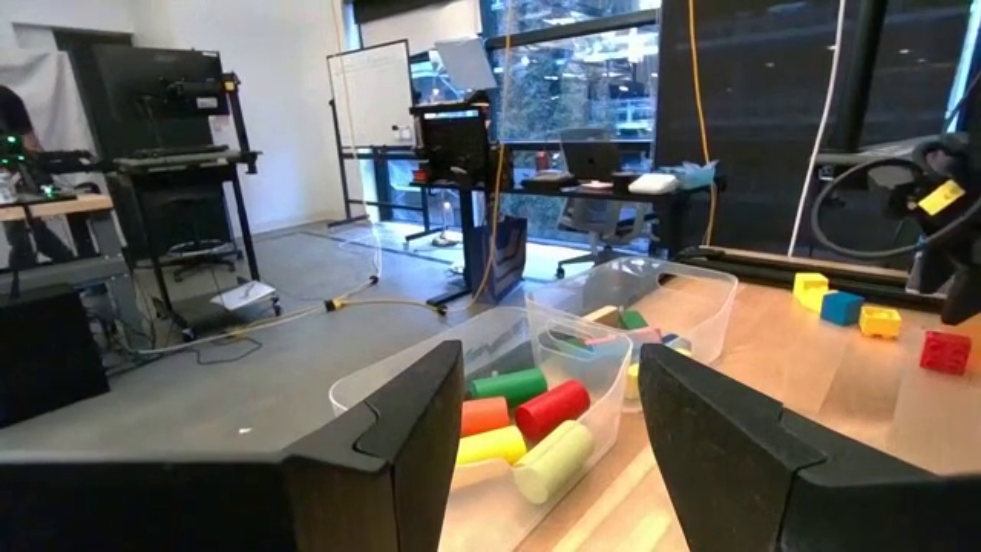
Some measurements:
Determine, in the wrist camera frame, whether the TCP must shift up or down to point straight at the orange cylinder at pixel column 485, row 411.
Move down in the image.
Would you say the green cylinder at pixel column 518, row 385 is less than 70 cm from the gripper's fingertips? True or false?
true
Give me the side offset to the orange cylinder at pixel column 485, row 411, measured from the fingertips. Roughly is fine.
Should be 2 cm to the left.
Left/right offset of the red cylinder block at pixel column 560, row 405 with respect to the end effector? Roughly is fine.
Probably 4 cm to the right.
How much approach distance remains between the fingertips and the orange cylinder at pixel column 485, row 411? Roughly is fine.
Something like 23 cm.
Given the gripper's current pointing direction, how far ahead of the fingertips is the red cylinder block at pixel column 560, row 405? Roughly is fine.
About 23 cm along the axis.
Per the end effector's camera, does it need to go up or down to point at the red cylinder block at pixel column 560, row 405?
Looks like down.
